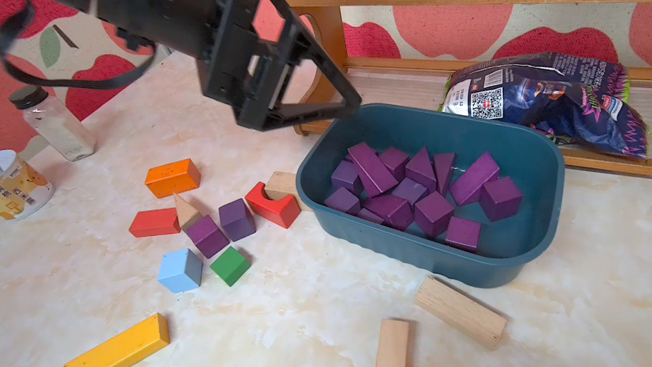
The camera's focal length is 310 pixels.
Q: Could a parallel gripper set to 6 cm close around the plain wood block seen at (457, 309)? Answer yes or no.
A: yes
